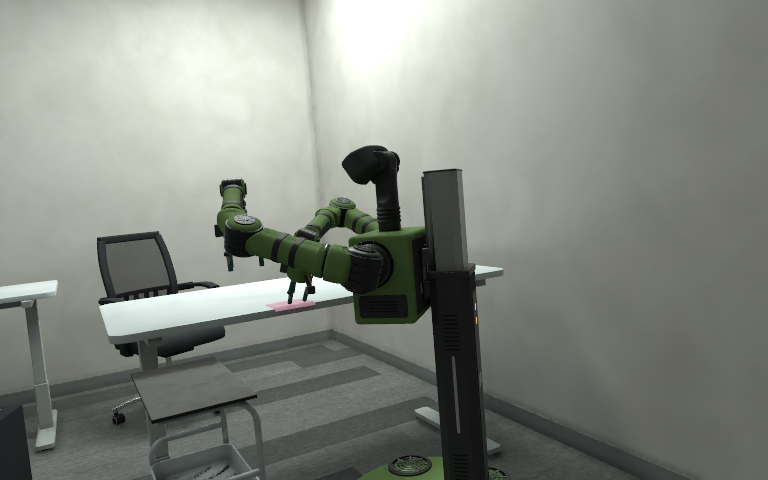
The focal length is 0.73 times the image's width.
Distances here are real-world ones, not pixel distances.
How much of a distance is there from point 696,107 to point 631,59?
0.958 feet

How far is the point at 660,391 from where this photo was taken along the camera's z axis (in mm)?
1933

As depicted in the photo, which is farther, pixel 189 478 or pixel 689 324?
pixel 689 324

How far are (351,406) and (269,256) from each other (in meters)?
1.818

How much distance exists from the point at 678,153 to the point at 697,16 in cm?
40.4

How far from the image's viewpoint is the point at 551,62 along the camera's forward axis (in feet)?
7.203

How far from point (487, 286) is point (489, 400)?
1.845 feet

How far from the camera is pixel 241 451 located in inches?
99.48

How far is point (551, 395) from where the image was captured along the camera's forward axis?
2394mm

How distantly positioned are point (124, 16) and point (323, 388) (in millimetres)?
2682

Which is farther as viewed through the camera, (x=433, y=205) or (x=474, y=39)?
(x=474, y=39)

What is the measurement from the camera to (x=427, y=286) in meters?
1.485

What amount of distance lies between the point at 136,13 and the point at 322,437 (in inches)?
115.63

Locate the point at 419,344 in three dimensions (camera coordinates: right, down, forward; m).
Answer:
(0.206, 0.607, 3.298)

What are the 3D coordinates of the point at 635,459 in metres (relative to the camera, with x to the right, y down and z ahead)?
(0.904, 0.789, 2.039)

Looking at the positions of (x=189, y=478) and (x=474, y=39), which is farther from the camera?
(x=474, y=39)

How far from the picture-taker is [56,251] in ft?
11.538

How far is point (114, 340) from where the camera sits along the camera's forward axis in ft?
5.254

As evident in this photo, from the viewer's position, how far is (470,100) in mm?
2650

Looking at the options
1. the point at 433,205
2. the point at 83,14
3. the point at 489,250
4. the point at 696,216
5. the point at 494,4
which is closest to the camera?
the point at 433,205

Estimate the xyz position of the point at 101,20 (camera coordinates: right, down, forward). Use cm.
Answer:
(-179.1, -139.2, 359.9)

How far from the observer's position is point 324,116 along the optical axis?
4.122 meters

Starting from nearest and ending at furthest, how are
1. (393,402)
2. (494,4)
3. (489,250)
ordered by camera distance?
1. (494,4)
2. (489,250)
3. (393,402)
